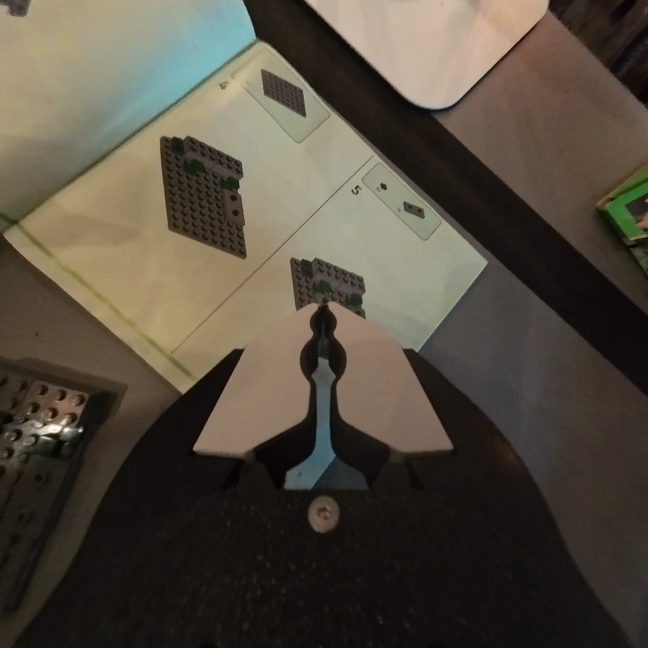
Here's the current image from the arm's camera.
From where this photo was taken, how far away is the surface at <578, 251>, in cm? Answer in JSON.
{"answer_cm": 18.8}
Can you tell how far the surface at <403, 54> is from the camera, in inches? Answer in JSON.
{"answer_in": 7.2}
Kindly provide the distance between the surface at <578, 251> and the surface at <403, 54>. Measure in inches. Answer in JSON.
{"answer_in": 7.1}
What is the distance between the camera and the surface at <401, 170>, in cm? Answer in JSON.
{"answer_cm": 17.5}
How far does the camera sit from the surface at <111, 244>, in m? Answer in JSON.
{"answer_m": 0.139}
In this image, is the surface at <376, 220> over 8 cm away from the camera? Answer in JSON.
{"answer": true}
